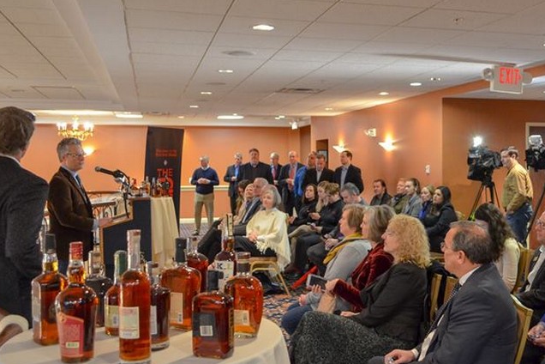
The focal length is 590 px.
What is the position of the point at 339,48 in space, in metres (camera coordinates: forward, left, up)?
(5.79, -0.65, 1.29)

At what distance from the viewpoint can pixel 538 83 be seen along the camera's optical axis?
765 centimetres

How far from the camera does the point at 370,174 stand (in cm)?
1132

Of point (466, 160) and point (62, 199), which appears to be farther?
point (466, 160)

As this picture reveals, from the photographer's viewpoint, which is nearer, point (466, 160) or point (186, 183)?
point (466, 160)

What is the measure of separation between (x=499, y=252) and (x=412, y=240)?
1.97 feet

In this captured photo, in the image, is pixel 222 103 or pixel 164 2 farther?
pixel 222 103

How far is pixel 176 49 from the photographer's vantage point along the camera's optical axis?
19.1ft

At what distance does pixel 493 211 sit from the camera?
3826 millimetres

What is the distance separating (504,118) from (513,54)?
3.29m

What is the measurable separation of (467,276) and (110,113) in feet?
41.4

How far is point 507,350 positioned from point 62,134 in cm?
1425

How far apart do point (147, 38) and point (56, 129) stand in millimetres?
11620

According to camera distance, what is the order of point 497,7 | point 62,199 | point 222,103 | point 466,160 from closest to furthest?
point 62,199 < point 497,7 < point 466,160 < point 222,103

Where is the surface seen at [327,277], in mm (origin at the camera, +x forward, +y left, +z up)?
(3675, -342, -593)

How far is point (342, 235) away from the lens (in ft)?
21.1

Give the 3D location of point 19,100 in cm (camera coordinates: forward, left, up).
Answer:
(1123, 483, 156)

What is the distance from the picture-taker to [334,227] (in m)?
6.81

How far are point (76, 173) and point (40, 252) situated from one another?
6.08ft

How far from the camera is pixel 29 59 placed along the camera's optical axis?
7.00 m

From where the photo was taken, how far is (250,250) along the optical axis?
19.3 ft

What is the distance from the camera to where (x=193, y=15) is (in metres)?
4.49

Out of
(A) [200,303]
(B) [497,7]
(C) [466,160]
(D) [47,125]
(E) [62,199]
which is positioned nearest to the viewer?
(A) [200,303]
